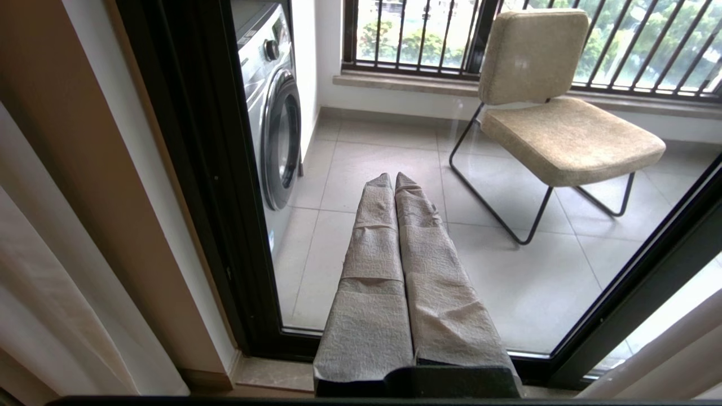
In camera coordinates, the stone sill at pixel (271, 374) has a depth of 1.16 m.
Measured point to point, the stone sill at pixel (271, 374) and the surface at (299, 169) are 1.05 m apart.
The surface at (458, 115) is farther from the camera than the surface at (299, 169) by 0.36 m.
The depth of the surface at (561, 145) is 1.54 m.
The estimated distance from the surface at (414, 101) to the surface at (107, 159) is 1.91 m.
